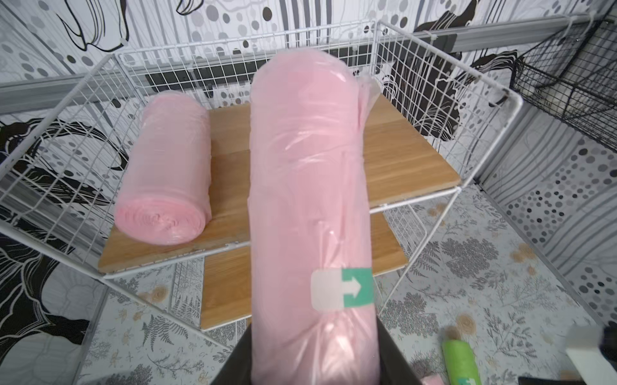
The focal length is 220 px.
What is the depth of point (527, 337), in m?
0.463
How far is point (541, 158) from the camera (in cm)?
57.8
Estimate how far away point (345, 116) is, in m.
0.089
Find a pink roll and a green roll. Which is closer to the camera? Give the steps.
Pink roll: at (164, 214), depth ~ 13.8 cm
Green roll: at (459, 357), depth ~ 41.3 cm
Depths: 13.8 < 41.3
Closer: pink roll
